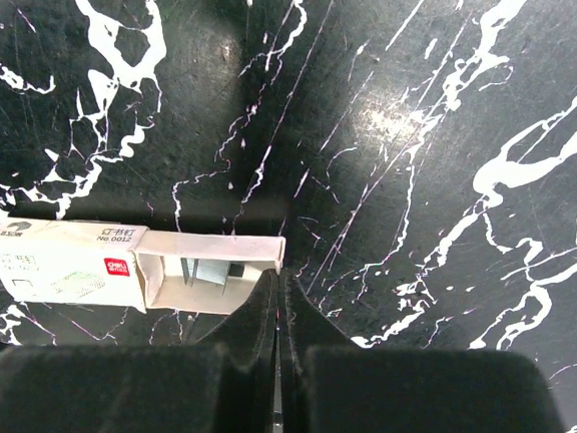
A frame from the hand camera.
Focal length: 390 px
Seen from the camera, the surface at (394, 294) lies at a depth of 17cm.
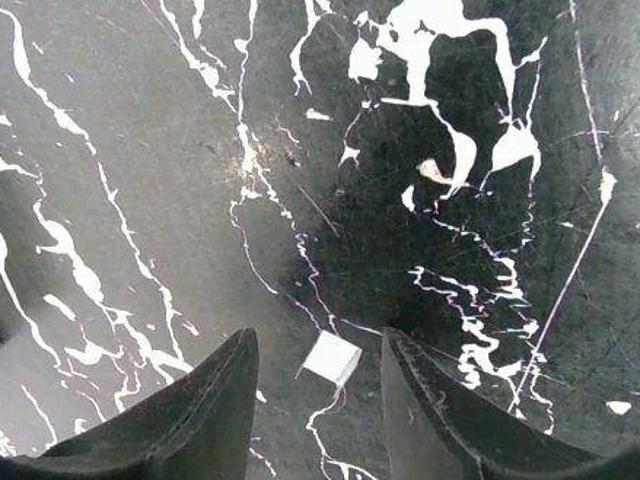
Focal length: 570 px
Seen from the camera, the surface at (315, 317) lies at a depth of 15cm.
